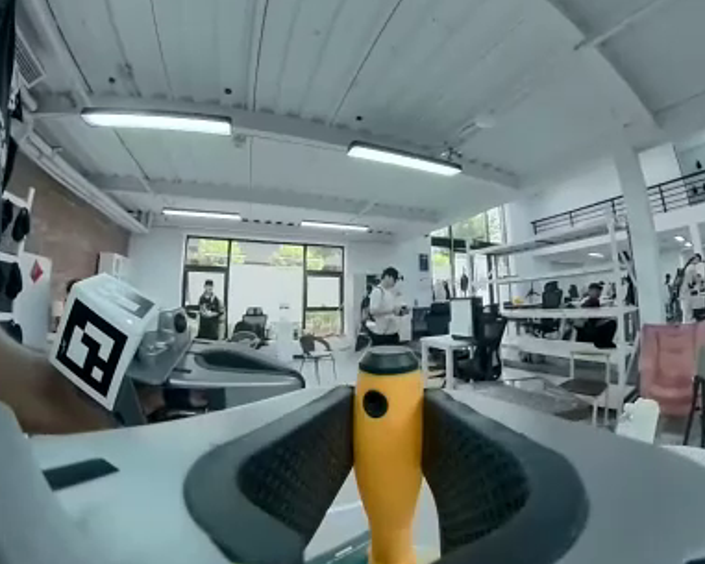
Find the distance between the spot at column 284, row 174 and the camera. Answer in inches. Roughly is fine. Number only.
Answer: 144
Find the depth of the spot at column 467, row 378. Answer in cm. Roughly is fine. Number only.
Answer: 279
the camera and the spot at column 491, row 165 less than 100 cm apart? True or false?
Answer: False
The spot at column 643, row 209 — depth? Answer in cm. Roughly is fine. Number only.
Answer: 182
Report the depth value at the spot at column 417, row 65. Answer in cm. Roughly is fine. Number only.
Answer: 167
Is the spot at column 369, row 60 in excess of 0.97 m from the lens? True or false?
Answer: True
